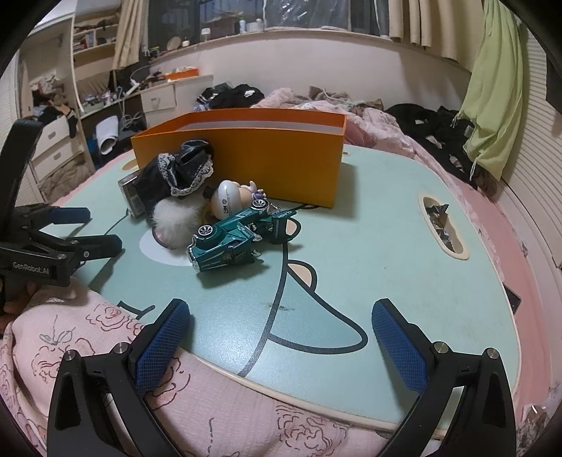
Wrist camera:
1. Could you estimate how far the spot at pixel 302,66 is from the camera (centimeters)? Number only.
104.2
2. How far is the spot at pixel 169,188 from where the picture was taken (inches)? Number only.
5.9
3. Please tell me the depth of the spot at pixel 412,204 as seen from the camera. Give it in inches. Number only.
8.0
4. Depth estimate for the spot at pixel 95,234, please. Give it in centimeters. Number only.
16.5
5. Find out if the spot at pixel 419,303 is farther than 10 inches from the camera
nope
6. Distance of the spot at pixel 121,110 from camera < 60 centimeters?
nope
